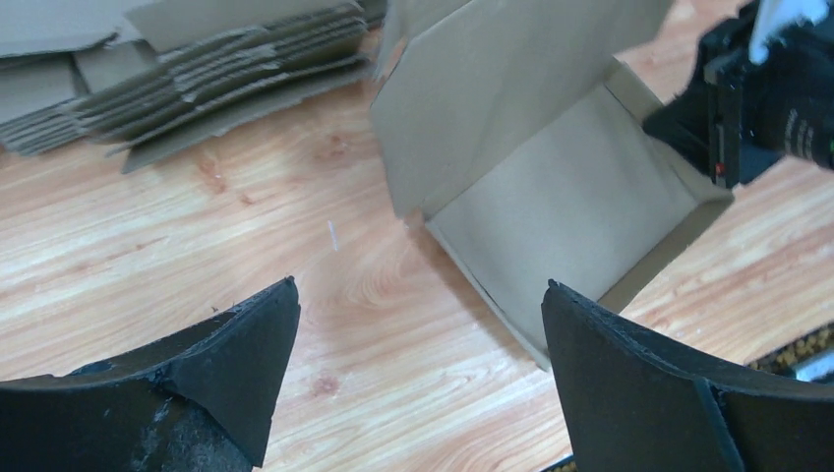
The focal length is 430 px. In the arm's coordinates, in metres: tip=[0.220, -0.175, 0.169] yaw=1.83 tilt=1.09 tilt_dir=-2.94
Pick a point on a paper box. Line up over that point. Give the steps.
Paper box: pixel (554, 197)
Spot straight below the gripper: (394, 306)
Gap right in the picture ≈ 0.122 m
Gap up in the picture ≈ 0.086 m
Picture right, in the arm's axes = (cos(yaw), sin(yaw)) = (cos(1.83), sin(1.83)) = (-0.256, 0.967)
Picture up, in the arm's axes = (-sin(yaw), cos(yaw)) = (-0.967, -0.256)
Move = gap right · picture right + gap up · picture up = 0.122 · (-0.256, 0.967) + 0.086 · (-0.967, -0.256) = (-0.114, 0.096) m
Goal = tip + move = (0.220, -0.175) + (-0.114, 0.096) = (0.106, -0.079) m
Distance to move = √((-0.114)² + 0.096²) = 0.149 m
Lined up before the move (within 0.02 m)? 0.149 ≥ 0.02, so no
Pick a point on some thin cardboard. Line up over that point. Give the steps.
Thin cardboard: pixel (276, 98)
Spot straight below the gripper: (394, 306)
Gap right in the picture ≈ -0.081 m
Gap up in the picture ≈ 0.128 m
Picture right, in the arm's axes = (cos(yaw), sin(yaw)) = (cos(1.83), sin(1.83)) = (-0.256, 0.967)
Picture up, in the arm's axes = (-sin(yaw), cos(yaw)) = (-0.967, -0.256)
Move = gap right · picture right + gap up · picture up = -0.081 · (-0.256, 0.967) + 0.128 · (-0.967, -0.256) = (-0.103, -0.111) m
Goal = tip + move = (0.220, -0.175) + (-0.103, -0.111) = (0.117, -0.286) m
Distance to move = √((-0.103)² + (-0.111)²) = 0.151 m
Lined up before the move (within 0.02 m)? 0.151 ≥ 0.02, so no
